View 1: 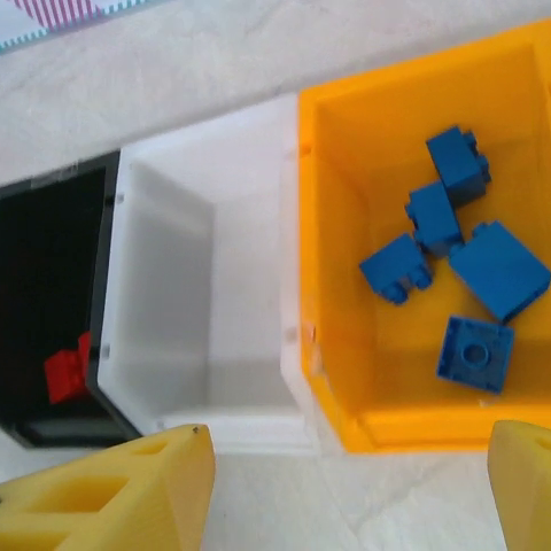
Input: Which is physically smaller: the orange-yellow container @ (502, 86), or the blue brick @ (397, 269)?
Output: the blue brick
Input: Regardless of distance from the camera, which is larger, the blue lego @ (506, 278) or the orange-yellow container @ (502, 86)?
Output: the orange-yellow container
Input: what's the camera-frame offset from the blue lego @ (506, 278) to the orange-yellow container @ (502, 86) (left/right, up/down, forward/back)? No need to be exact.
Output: left by 0 centimetres, up by 9 centimetres, forward by 0 centimetres
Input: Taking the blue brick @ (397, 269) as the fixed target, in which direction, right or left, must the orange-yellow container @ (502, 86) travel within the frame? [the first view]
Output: left
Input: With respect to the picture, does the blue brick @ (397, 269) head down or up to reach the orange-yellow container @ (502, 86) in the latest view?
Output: up
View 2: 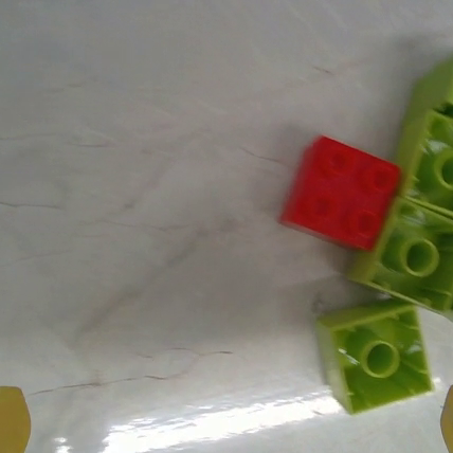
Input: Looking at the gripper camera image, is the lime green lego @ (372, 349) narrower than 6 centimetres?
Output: yes
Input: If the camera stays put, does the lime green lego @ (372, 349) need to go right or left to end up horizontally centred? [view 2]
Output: left
